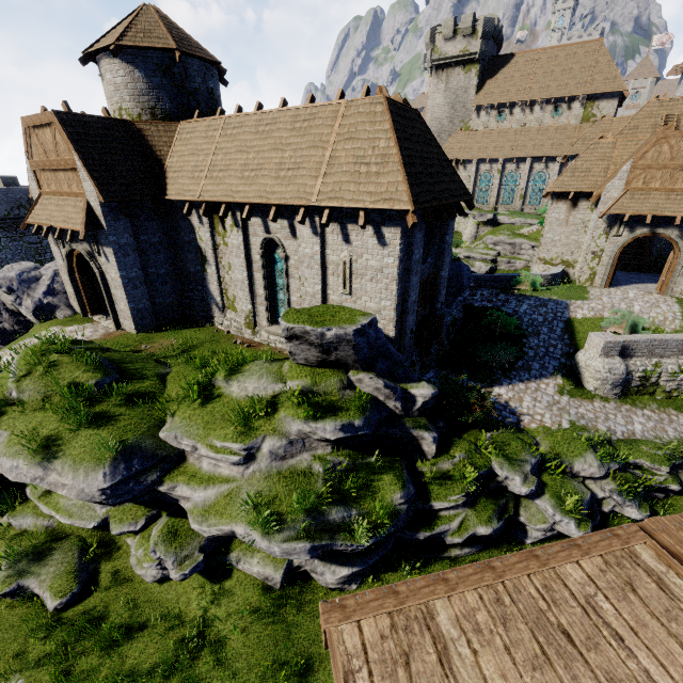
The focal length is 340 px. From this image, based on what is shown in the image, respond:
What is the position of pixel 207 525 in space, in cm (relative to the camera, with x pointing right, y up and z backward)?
(-342, -470, -872)

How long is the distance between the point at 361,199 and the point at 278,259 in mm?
5010

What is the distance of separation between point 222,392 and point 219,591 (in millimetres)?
5431

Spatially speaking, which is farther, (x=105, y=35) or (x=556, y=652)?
(x=105, y=35)

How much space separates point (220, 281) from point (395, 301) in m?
8.92

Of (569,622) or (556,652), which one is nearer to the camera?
(556,652)

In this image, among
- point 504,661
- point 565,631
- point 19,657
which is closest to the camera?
point 504,661

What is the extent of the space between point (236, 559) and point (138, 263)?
13.0m

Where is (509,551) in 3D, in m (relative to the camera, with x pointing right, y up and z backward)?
(5.39, -6.72, -10.95)

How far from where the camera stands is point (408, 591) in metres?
4.62

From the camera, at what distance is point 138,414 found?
10.0m

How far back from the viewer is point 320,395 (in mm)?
9836

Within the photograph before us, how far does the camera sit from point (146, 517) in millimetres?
10203

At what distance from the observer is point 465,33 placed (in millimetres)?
40094

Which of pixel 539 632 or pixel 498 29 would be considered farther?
pixel 498 29

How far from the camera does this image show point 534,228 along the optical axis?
115 feet

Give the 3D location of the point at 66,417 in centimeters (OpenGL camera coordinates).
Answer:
(-758, -210, -941)

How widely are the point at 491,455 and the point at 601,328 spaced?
39.3ft

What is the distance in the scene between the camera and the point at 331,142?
37.8 ft

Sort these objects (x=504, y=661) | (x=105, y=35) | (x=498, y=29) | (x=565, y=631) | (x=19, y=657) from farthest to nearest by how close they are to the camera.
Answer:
(x=498, y=29), (x=105, y=35), (x=19, y=657), (x=565, y=631), (x=504, y=661)

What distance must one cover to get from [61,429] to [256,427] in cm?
546

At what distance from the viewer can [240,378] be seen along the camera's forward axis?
407 inches

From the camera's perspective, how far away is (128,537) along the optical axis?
10.6m
